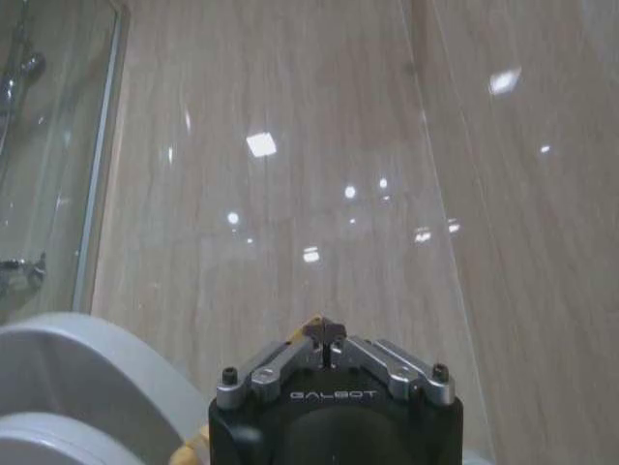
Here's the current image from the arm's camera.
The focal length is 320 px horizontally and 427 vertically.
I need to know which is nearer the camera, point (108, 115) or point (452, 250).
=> Point (452, 250).
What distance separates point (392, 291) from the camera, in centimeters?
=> Looks like 77.8 centimeters.
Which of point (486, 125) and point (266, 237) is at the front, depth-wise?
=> I'd say point (486, 125).
